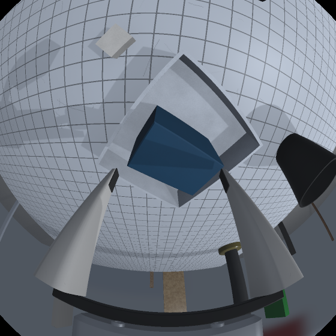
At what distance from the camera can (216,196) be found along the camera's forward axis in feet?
0.738

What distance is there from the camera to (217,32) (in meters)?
0.083

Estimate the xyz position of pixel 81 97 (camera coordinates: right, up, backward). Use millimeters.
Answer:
(-95, 78, -119)

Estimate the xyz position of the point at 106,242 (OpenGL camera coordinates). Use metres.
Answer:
(-0.187, -0.225, -0.351)

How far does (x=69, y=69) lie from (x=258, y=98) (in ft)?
0.706

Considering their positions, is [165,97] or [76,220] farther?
[165,97]

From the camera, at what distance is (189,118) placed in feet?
0.459

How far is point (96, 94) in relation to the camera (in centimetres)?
11.9

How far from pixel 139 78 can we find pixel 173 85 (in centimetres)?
3.4

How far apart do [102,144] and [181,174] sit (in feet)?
0.348

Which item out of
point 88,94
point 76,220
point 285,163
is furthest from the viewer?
point 285,163

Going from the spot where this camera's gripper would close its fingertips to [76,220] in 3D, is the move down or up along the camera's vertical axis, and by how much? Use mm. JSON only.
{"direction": "down", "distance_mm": 25}

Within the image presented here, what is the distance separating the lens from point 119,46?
8.0 cm

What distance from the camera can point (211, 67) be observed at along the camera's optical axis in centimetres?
10.8

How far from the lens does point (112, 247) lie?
0.381 metres

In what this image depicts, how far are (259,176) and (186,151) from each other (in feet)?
0.572

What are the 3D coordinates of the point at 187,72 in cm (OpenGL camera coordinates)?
(1.9, 9.1, -11.0)

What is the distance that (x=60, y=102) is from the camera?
0.117 m

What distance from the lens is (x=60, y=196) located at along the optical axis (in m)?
0.218

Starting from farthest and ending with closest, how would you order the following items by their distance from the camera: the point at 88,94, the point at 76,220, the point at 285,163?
the point at 285,163, the point at 88,94, the point at 76,220

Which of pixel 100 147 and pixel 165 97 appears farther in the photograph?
pixel 100 147

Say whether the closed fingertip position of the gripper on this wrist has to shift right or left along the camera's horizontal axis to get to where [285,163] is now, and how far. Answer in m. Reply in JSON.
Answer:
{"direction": "right", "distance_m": 0.168}

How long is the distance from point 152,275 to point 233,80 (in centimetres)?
258.7

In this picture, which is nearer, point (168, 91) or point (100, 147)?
point (168, 91)

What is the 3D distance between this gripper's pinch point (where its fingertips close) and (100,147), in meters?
0.104

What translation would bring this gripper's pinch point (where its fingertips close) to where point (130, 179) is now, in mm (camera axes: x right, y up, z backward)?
(-43, -10, -46)

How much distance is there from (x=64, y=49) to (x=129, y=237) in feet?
1.281
